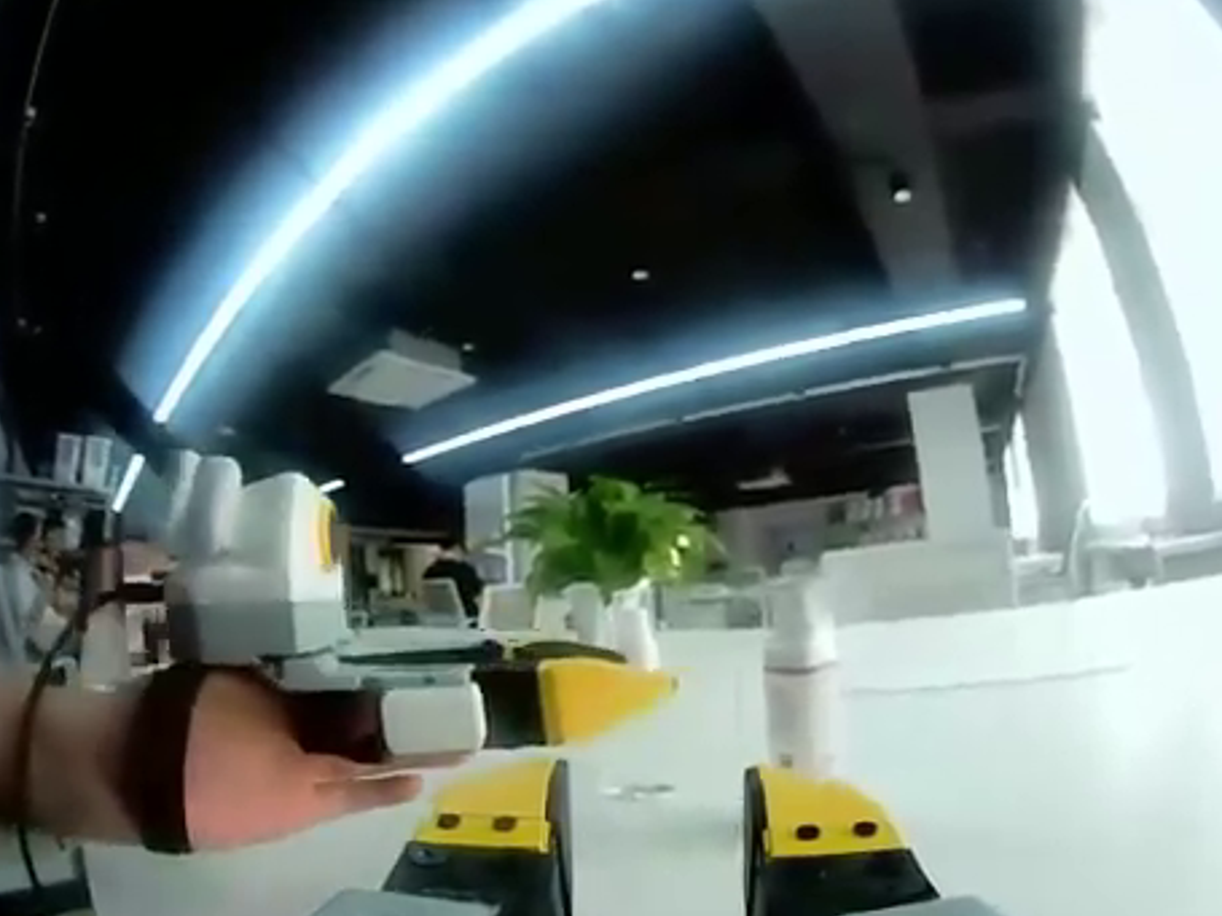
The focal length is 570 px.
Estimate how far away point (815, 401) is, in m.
4.831
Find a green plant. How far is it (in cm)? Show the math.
Position in the image: (613, 533)
Edges: (535, 554), (699, 513)
Size in the image = √((699 − 535)² + (554 − 513)²) = 169 px
True size ≈ 29.3 cm
Distance = focal length × true size ÷ size in the image = 570 × 29.3 ÷ 169 = 98.8 cm
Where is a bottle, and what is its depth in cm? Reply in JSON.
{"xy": [804, 699], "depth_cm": 24.3}
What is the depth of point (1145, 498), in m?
2.000
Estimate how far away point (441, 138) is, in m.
2.002
